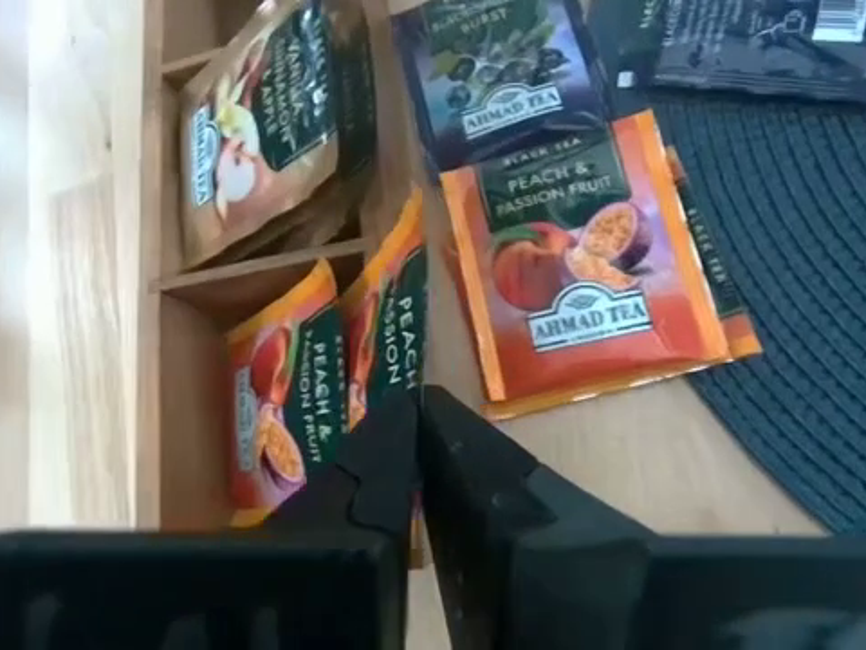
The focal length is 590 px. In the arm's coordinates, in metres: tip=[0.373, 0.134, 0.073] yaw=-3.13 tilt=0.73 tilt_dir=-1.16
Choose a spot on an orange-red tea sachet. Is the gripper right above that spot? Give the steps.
Orange-red tea sachet: pixel (392, 352)
Going straight down, the gripper lands at: (482, 456)
Offset right in the picture ≈ -0.010 m
Offset up in the picture ≈ 0.018 m
Picture right, in the arm's axes = (cos(yaw), sin(yaw)) = (cos(-3.13), sin(-3.13)) = (-1.000, -0.012)
Picture up, in the arm's axes = (-sin(yaw), cos(yaw)) = (0.012, -1.000)
Move = offset right × picture right + offset up × picture up = -0.010 × (-1.000, -0.012) + 0.018 × (0.012, -1.000) = (0.010, -0.018) m
Target = tip + move = (0.373, 0.134) + (0.010, -0.018) = (0.383, 0.116) m
Distance to move = √(0.010² + (-0.018)²) = 0.021 m
Lined up (within 0.02 m)? 0.021 ≥ 0.02, so no
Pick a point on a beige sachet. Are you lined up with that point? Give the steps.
Beige sachet: pixel (260, 125)
Going straight down, the gripper lands at: (482, 456)
Offset right in the picture ≈ -0.046 m
Offset up in the picture ≈ 0.087 m
Picture right, in the arm's axes = (cos(yaw), sin(yaw)) = (cos(-3.13), sin(-3.13)) = (-1.000, -0.012)
Picture up, in the arm's axes = (-sin(yaw), cos(yaw)) = (0.012, -1.000)
Move = offset right × picture right + offset up × picture up = -0.046 × (-1.000, -0.012) + 0.087 × (0.012, -1.000) = (0.047, -0.086) m
Target = tip + move = (0.373, 0.134) + (0.047, -0.086) = (0.420, 0.048) m
Distance to move = √(0.047² + (-0.086)²) = 0.098 m
Lined up (within 0.02 m)? 0.098 ≥ 0.02, so no
